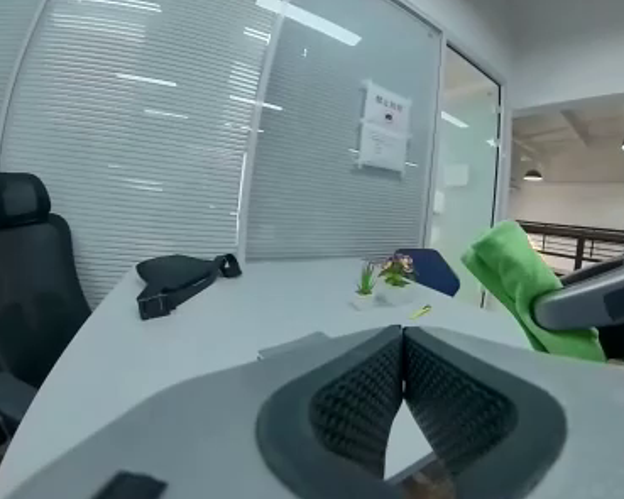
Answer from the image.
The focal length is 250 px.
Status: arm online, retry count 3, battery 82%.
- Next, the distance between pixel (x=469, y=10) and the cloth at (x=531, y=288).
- 252 cm.
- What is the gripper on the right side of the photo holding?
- A green cloth
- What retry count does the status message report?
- 3 retries
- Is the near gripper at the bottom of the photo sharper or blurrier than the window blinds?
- Blurrier
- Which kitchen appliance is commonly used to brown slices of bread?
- A toaster
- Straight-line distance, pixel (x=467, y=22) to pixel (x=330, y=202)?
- 191 cm.
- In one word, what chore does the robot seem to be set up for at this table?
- Cleaning
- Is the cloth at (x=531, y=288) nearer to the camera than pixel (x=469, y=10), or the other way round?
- The cloth at (x=531, y=288).
